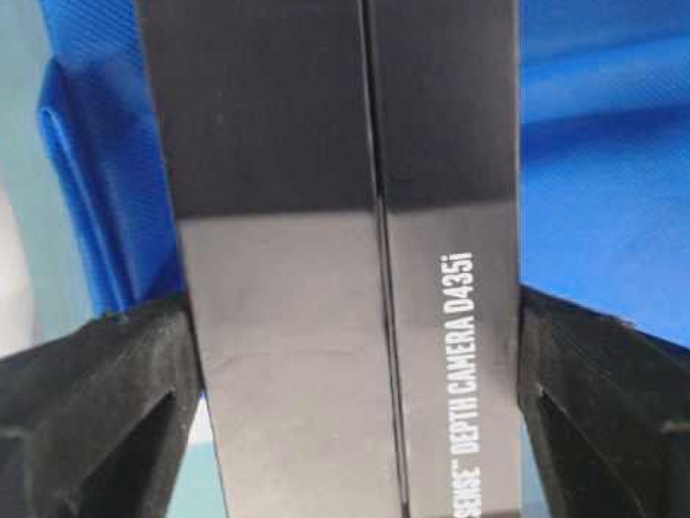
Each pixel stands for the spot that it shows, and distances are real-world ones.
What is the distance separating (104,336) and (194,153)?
0.094 ft

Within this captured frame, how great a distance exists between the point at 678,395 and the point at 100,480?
8.1cm

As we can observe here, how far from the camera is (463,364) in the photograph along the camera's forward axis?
0.153 metres

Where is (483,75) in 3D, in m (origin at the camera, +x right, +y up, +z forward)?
(0.019, 0.025, 0.131)

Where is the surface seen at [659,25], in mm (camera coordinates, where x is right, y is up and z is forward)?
(75, 55, 224)

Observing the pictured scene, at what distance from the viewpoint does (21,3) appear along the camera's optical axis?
19.5 centimetres

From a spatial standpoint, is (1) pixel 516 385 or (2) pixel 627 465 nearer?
(2) pixel 627 465

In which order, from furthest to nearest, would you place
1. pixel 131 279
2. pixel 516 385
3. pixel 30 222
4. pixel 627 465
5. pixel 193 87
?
pixel 131 279 → pixel 30 222 → pixel 516 385 → pixel 193 87 → pixel 627 465

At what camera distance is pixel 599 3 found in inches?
8.67

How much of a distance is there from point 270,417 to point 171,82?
0.189 ft

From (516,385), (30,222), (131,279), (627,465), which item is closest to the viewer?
(627,465)

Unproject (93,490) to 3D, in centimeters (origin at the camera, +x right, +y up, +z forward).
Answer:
(-3.6, -3.3, 13.5)

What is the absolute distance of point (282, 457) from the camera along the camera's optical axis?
15.9 centimetres

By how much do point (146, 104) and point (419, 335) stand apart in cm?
9.9

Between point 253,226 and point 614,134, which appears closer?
point 253,226

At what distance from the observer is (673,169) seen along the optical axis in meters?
0.238

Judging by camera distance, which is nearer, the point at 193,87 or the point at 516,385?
the point at 193,87

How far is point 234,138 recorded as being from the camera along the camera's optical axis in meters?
0.133

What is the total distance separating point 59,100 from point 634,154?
0.452ft

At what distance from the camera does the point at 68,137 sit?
7.86 inches

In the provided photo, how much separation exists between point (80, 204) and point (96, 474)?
0.091 meters

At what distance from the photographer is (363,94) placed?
131 mm

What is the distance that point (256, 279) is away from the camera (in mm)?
143
